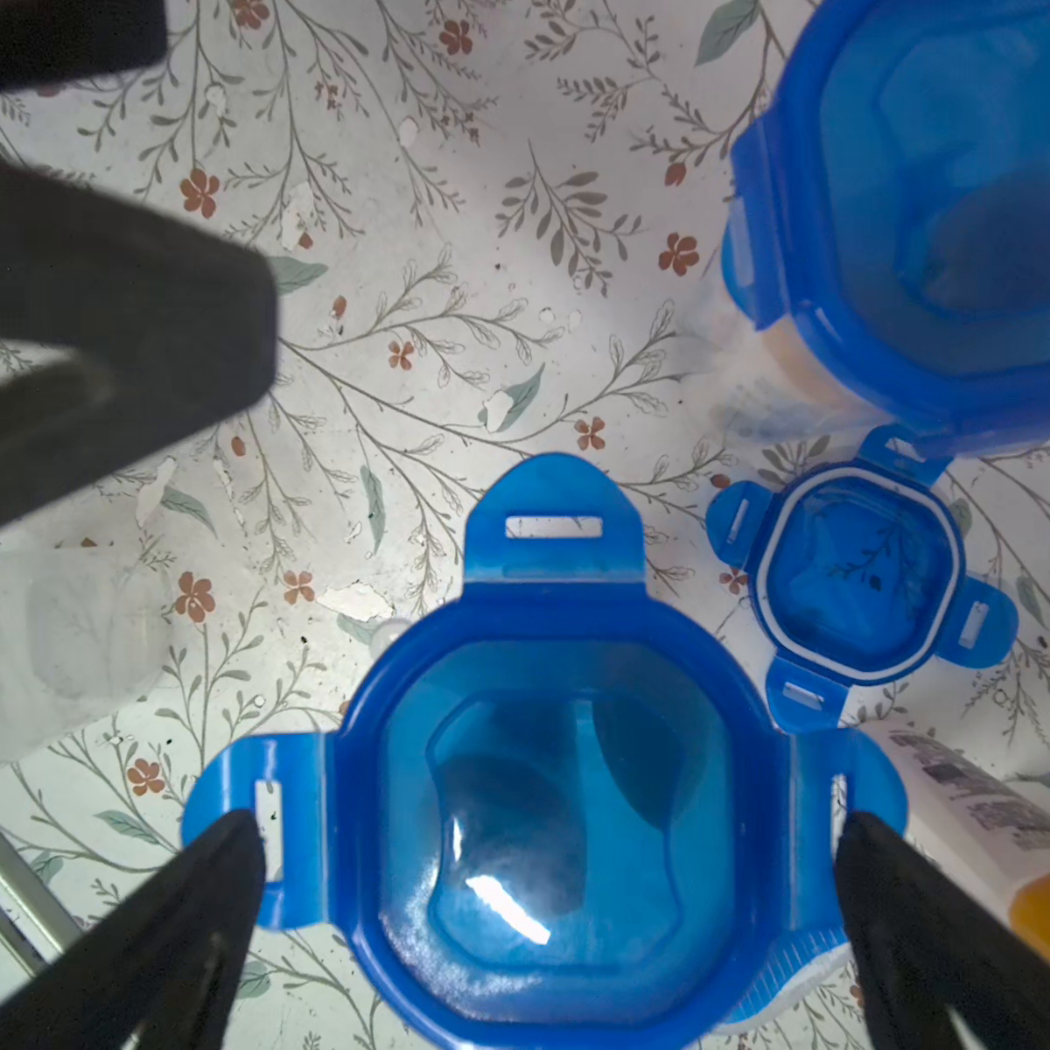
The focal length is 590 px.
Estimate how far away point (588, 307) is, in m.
0.25
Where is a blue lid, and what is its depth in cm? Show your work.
Position in the image: (846, 549)
Opposite edges: (819, 467), (900, 677)
Apparent span = sqrt((900 - 819)^2 + (677 - 467)^2) = 225 px
Actual span: about 8.6 cm
Distance from the camera = focal length * actual span / apparent span = 590 * 8.6 / 225 = 22.6 cm
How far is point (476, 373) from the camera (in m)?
0.25
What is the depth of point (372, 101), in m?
0.25
